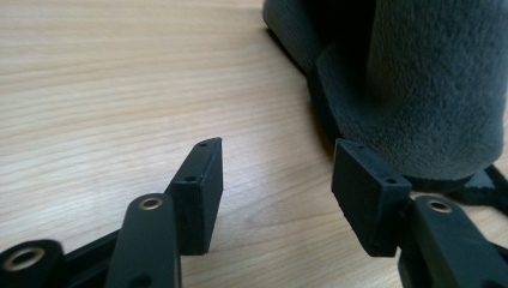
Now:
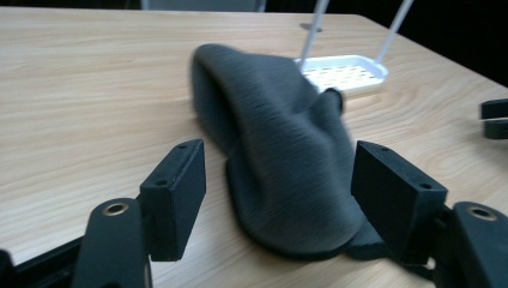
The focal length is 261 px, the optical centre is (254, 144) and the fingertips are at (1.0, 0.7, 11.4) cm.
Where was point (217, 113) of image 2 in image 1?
[299, 16]
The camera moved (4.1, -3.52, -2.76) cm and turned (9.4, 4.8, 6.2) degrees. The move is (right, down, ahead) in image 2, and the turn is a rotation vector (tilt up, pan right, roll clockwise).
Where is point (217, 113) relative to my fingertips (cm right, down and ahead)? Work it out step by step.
Same point in image 1: (299, 16)
Lens distortion: small
Corrected for the turn = (299, 16) rotated by (-9.4, -4.8, -6.2) degrees = (264, 64)
Shift in y = 64 − 113 = -49 px
Pixels from centre = 64 − 144 = -80 px
Depth = (focal length × move down − pixels from centre × move ahead) / shift = (261 × (-3.52) − (-80) × (-2.76)) / (-49) = (-918.72 − 220.8) / (-49) = -1139.52 / (-49) = 23.3 cm
Right of the camera = (x − centre x) × depth / focal length = (217 − 254) × 23.3 / 261 = -3.3 cm
Down from the camera = (y − centre y) × depth / focal length = (113 − 144) × 23.3 / 261 = -2.8 cm
Offset = (right, down, depth) − fingertips = (-3.3, -2.8, 23.3) − (1.0, 0.7, 11.4) = (-4.3, -3.5, 11.9) cm
Between the fingers? no
